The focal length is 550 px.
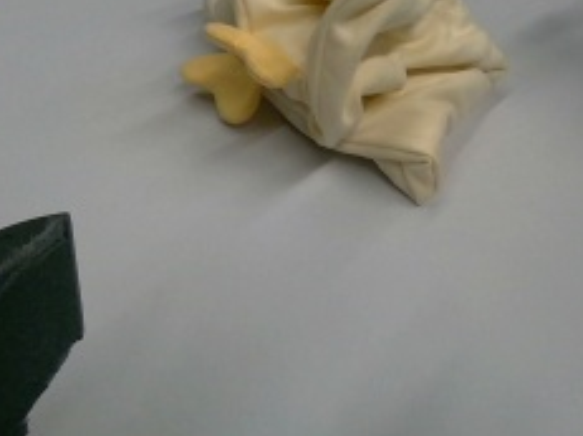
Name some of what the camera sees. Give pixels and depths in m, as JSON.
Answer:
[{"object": "garment", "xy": [357, 34], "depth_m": 0.200}]

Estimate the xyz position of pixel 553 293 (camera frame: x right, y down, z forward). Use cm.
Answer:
(10.3, 3.0, 21.5)

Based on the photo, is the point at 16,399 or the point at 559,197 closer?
the point at 16,399

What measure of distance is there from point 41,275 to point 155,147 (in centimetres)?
18.4

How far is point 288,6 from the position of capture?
0.807 feet

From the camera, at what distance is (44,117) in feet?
0.864

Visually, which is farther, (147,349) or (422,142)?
(422,142)

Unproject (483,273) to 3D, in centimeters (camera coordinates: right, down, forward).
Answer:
(7.7, 2.2, 22.0)

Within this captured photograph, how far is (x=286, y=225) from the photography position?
0.228m

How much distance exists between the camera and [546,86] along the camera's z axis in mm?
333

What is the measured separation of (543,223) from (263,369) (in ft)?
0.478

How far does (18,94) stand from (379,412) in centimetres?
23.0

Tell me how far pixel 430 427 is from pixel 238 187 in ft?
0.407

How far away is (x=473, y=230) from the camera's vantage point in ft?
0.776

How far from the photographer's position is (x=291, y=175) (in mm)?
251

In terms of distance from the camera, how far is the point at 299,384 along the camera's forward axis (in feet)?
0.585

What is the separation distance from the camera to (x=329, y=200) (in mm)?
242

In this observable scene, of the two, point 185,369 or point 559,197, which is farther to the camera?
point 559,197
